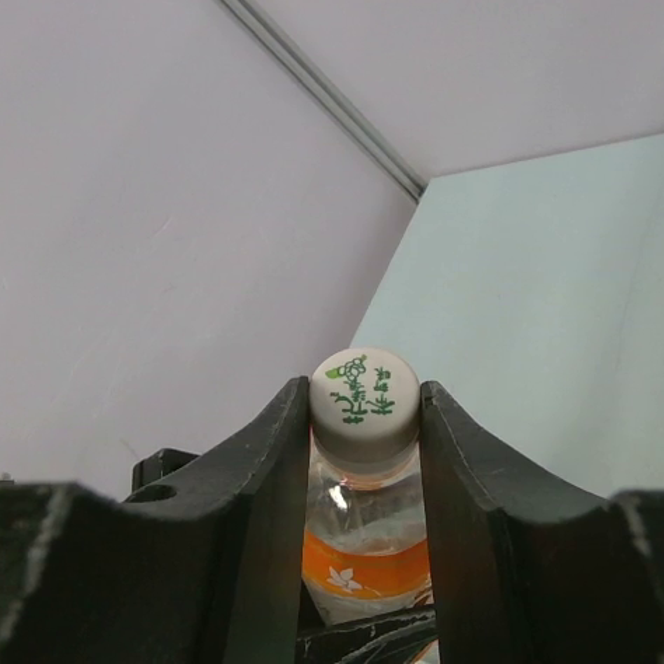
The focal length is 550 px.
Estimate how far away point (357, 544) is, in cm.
16.9
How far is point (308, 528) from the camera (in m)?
0.168
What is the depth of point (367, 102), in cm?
87.5
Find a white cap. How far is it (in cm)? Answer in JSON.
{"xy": [366, 390], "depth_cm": 13.7}
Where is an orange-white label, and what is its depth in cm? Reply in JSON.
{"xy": [362, 576], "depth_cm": 17.3}
